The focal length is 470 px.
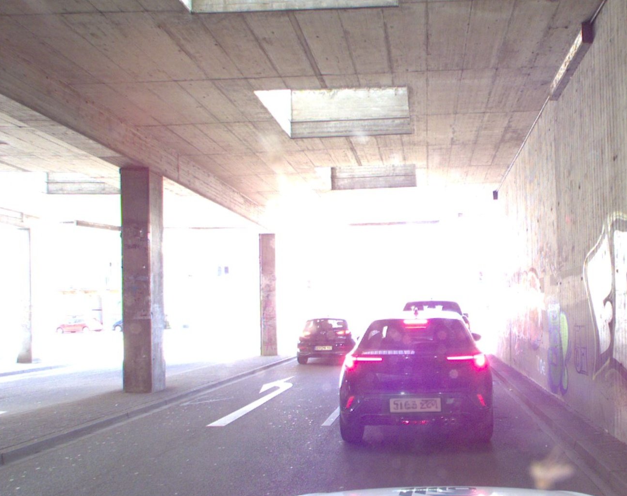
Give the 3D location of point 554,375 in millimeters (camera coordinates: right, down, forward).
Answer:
(3881, 1996, 6754)

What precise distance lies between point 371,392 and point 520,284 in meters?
6.01

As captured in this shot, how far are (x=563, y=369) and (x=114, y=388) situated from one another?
8885 millimetres

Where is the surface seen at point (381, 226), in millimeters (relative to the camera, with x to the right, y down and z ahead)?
(2718, -797, 17944)

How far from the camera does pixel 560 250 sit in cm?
655

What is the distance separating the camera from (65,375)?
14.5 metres

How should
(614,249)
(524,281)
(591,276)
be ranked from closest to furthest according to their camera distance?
(614,249) < (591,276) < (524,281)

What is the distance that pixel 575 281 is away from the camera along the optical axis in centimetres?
583

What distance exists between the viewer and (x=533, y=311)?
27.3 feet

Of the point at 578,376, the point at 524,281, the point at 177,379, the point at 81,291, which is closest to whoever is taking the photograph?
the point at 578,376

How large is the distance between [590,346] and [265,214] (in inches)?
466

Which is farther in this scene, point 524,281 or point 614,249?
point 524,281

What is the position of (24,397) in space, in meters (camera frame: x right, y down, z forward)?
(-5.23, 2.88, 10.26)

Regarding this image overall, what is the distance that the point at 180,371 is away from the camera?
13.5 metres

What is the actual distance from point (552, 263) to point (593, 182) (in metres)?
2.06

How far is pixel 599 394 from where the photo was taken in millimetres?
4849

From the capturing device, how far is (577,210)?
5820 mm

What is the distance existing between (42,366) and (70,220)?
505cm

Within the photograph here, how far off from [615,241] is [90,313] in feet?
187

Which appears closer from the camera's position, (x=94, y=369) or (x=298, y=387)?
(x=298, y=387)

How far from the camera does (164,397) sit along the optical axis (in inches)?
344

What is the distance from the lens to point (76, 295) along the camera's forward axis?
5528 centimetres

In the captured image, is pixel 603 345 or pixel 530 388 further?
pixel 530 388
